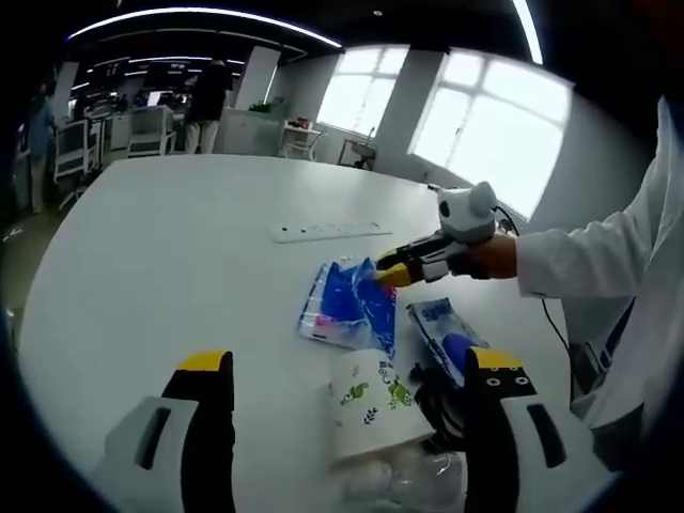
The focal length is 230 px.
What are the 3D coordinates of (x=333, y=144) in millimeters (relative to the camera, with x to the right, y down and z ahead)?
(-267, -1920, 3624)

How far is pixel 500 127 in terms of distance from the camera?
175.7cm

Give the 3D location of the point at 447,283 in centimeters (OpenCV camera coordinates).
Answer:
(19.0, 5.7, 40.6)

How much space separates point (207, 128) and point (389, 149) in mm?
2329

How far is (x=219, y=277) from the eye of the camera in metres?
0.237

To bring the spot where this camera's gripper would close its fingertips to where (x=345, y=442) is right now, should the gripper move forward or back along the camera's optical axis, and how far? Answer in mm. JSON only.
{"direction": "back", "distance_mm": 24}

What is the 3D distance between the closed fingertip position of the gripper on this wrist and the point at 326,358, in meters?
0.094

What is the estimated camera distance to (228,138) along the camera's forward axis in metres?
1.133

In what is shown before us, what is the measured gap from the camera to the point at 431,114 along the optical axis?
2.351 meters

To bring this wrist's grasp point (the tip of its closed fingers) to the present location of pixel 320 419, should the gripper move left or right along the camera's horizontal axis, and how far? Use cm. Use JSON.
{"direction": "left", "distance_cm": 2.1}

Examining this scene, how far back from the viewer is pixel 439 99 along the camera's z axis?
2.205 metres

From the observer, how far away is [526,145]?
1.595 metres

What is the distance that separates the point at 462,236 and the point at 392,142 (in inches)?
117.27

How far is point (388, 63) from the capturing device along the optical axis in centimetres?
259.7

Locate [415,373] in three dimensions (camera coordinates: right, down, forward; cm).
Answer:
(6.8, 12.2, 20.1)

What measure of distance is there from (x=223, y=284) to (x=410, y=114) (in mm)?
3110

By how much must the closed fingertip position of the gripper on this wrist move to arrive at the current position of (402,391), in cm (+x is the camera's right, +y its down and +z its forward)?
(4.0, 4.5, 0.9)

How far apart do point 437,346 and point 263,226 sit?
1.051ft

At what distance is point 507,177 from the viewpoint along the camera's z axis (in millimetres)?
1852

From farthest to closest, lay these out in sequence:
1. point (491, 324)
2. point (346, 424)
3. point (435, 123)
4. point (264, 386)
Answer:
1. point (435, 123)
2. point (491, 324)
3. point (264, 386)
4. point (346, 424)

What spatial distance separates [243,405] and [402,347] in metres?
0.181

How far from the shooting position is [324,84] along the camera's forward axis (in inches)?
144.23

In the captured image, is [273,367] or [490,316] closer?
[273,367]

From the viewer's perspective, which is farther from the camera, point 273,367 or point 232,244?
point 232,244

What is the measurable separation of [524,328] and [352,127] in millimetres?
3789

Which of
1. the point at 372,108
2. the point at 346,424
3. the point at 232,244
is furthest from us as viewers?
the point at 372,108

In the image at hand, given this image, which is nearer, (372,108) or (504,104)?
(504,104)
